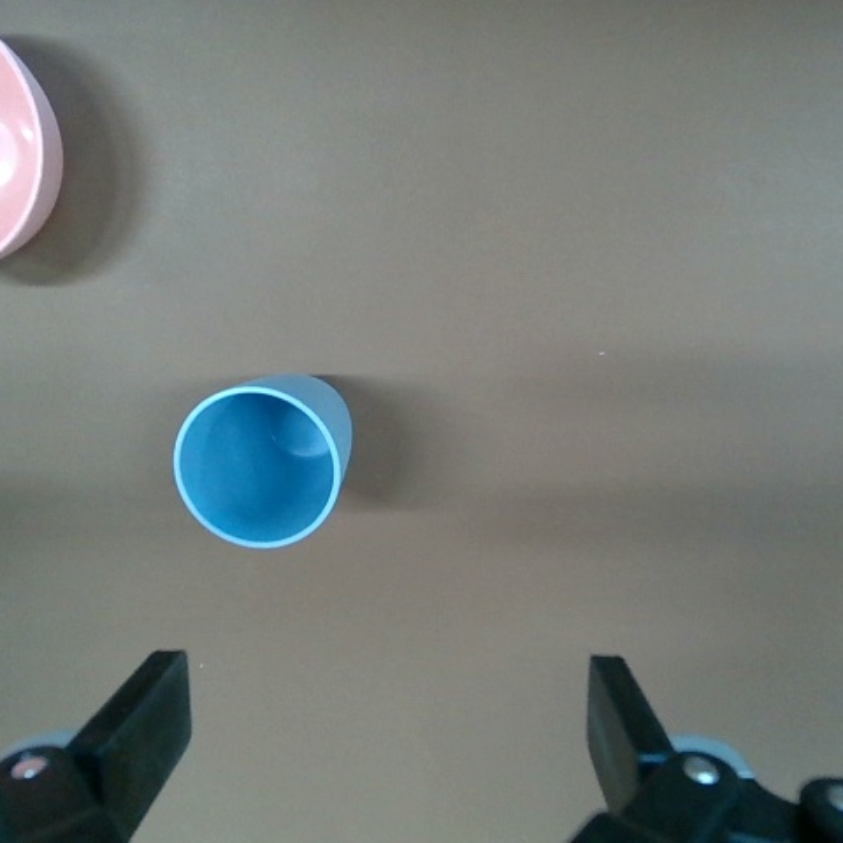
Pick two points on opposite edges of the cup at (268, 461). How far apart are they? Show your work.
True span ≈ 8.1 cm
Edges: (174, 461), (348, 461)
Span in the image = 348 − 174 = 174 px
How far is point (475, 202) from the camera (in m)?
0.387
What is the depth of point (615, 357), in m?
0.406
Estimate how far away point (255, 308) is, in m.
0.406
